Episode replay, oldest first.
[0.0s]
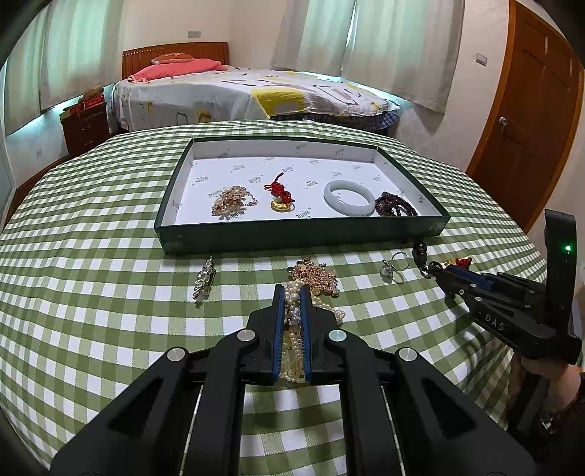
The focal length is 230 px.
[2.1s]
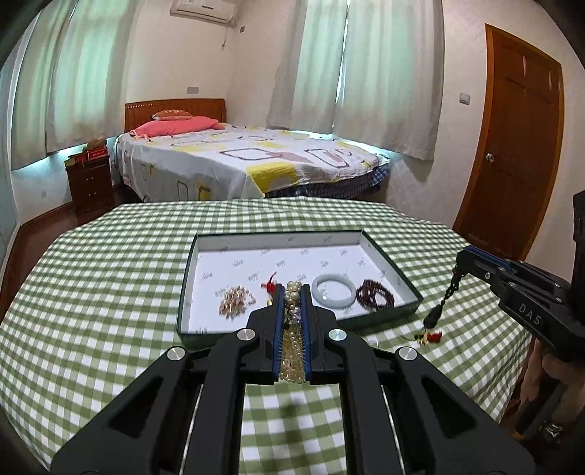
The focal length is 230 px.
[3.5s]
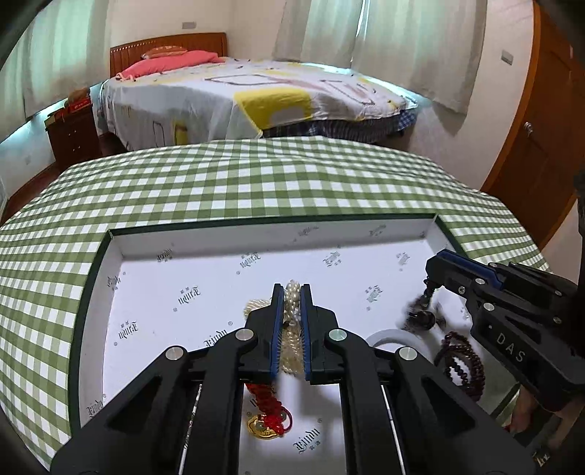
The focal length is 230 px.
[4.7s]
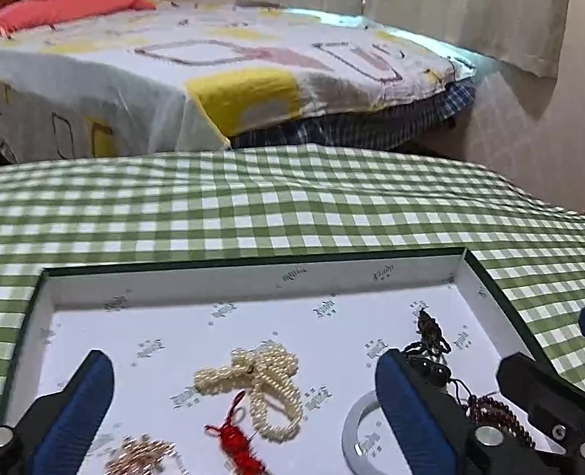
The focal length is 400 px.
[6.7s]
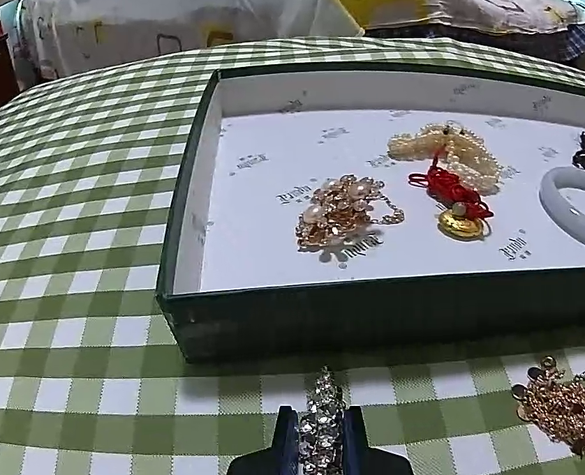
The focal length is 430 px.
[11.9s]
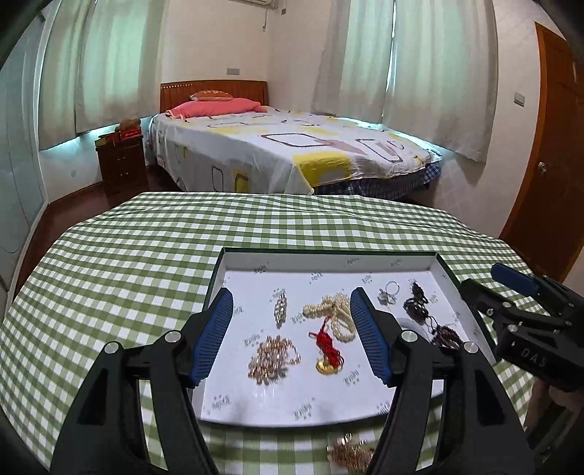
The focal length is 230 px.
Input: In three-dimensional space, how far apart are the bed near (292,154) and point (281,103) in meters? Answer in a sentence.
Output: They're about 2.257 meters apart.
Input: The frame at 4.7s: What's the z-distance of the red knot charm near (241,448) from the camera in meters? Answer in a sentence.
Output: The camera is 0.177 meters from the red knot charm near (241,448).
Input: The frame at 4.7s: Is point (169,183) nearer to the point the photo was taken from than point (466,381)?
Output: No.
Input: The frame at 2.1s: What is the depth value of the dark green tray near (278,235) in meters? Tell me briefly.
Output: Looks like 0.408 meters.
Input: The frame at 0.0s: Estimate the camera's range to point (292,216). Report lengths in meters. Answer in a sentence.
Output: It's 0.243 meters away.
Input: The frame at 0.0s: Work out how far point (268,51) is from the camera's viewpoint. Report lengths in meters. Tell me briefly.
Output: Depth: 1.793 meters.
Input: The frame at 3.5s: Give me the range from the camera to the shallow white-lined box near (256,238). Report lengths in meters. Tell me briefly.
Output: Depth: 0.182 meters.
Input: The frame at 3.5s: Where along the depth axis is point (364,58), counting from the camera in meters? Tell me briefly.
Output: Roughly 1.178 meters from the viewpoint.
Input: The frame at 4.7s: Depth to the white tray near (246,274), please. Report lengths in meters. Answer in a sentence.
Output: Its depth is about 0.266 meters.
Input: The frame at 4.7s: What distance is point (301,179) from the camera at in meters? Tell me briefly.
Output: Close to 0.475 meters.
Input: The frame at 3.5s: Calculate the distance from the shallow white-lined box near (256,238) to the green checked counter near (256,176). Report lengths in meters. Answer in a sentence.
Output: They're about 0.116 meters apart.
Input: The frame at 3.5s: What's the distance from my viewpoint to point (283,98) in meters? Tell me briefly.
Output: 0.425 meters.
